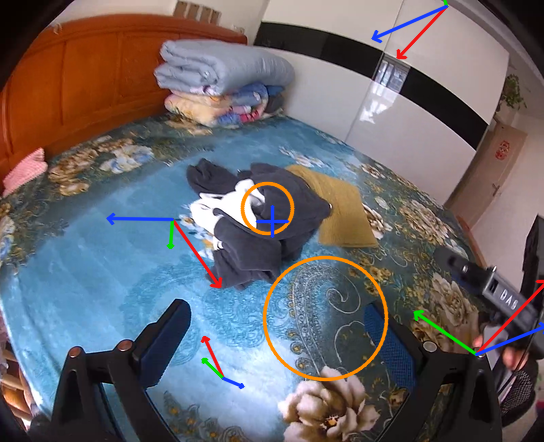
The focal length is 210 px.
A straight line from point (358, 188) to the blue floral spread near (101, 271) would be 87.1 centimeters long.
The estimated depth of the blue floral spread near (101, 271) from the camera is 28.0 centimeters.
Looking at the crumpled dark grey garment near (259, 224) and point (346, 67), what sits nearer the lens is the crumpled dark grey garment near (259, 224).
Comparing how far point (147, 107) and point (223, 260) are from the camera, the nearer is point (223, 260).
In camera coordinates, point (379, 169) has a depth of 110.1 centimeters.
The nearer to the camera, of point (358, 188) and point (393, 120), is point (358, 188).
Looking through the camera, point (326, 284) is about 40.8 centimeters away.
